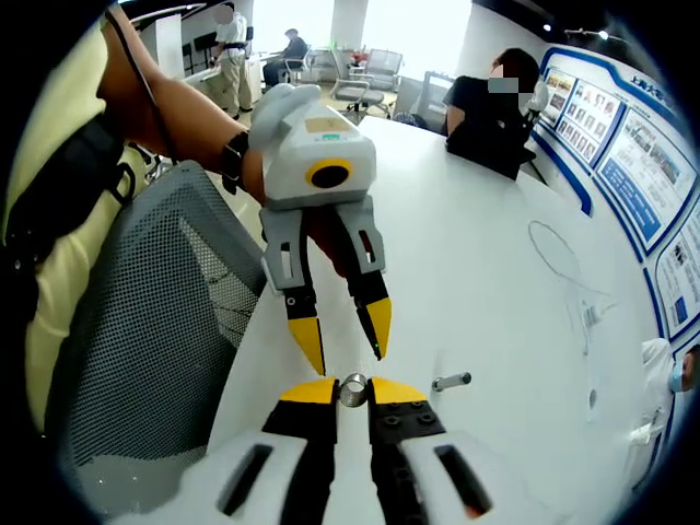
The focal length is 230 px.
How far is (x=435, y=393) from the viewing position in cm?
21.3

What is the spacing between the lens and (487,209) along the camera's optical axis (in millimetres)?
401

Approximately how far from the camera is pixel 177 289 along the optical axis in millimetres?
172

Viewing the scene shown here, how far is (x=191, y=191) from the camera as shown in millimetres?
164

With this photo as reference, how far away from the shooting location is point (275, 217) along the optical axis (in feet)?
0.521

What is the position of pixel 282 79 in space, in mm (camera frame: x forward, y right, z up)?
(2634, -1148, 3077)

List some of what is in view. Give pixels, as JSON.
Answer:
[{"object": "mesh chair", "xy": [164, 318]}]

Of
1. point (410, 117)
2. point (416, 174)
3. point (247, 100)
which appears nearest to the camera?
point (416, 174)

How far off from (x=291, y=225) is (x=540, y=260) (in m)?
0.456

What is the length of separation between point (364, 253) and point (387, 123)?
0.581 metres

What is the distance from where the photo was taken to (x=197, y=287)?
0.194 meters

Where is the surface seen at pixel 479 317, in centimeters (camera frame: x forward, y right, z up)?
(26.8, 16.6, -6.3)

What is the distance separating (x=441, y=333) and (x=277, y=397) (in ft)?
0.642

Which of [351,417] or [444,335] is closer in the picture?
[351,417]

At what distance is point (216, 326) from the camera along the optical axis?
0.219 metres

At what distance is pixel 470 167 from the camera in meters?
0.491

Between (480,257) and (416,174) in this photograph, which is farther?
(416,174)

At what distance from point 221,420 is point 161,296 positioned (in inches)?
5.38
